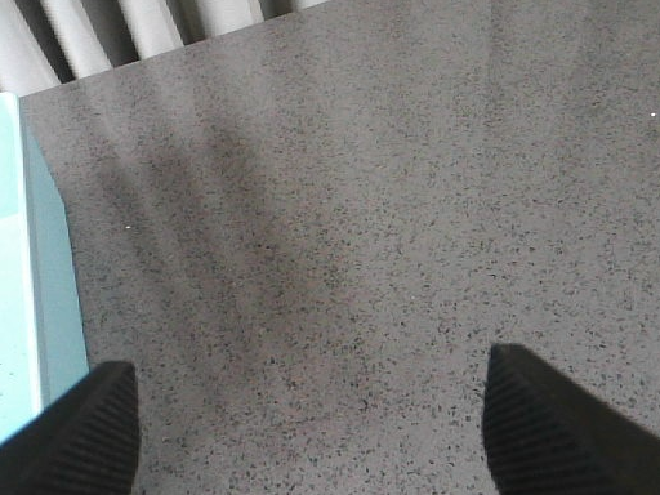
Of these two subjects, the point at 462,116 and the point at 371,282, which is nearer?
the point at 371,282

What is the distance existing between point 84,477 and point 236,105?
1.741ft

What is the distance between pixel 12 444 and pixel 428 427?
0.290 meters

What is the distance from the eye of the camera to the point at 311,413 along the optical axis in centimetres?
36.4

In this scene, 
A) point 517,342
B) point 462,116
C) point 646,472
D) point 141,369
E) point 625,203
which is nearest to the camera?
point 646,472

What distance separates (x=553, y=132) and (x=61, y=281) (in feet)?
1.237

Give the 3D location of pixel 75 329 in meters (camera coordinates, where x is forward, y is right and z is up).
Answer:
(0.409, -0.163, -0.052)

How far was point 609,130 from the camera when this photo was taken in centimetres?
49.0

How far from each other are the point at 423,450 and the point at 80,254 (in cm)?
29.7

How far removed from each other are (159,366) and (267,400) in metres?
0.077

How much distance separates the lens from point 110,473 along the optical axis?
0.323ft

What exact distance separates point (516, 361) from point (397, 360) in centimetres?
28.1

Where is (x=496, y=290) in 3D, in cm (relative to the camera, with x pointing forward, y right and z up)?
(40.1, 10.5, -2.7)

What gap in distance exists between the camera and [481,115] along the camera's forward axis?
525 mm

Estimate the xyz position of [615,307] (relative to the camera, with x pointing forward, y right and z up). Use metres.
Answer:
(0.380, 0.170, -0.036)

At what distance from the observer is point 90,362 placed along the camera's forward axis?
16.19 inches

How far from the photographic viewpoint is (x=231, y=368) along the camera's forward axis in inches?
15.43

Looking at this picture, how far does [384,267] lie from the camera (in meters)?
0.428

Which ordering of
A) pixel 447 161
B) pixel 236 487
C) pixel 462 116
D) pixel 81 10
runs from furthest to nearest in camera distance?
1. pixel 81 10
2. pixel 462 116
3. pixel 447 161
4. pixel 236 487

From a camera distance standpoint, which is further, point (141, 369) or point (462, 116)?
point (462, 116)

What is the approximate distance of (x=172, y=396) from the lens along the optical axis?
384 mm

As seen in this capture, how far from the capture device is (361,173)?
0.497m

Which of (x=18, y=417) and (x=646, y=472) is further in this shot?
(x=18, y=417)
